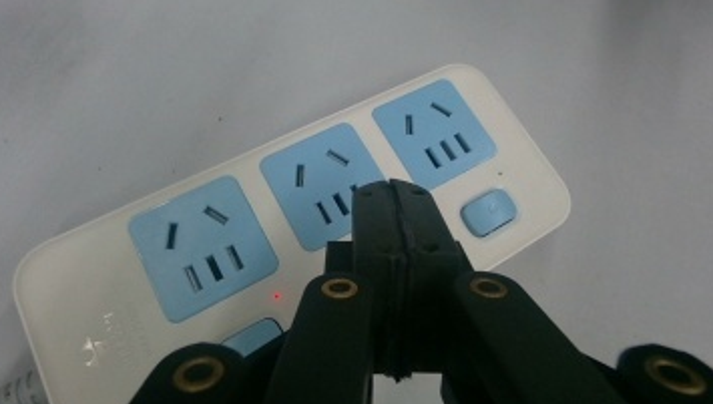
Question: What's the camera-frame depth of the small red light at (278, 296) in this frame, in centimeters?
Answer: 12.6 cm

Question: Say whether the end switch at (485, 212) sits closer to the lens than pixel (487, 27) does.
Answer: yes

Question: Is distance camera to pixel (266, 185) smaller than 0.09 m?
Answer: no

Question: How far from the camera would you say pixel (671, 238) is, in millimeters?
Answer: 184 mm

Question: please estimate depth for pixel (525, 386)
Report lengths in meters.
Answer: 0.049 m

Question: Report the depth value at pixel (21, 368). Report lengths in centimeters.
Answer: 13.7 cm

